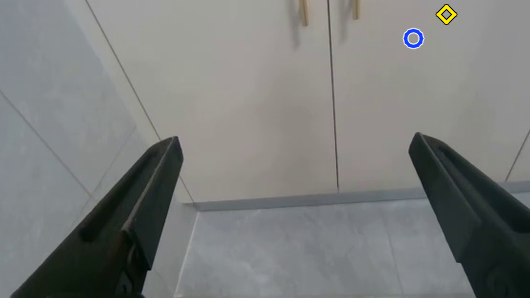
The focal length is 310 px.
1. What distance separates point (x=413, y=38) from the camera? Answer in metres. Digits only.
0.529
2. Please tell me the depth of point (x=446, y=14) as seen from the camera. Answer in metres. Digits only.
0.499
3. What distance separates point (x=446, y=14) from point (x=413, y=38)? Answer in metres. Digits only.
0.059
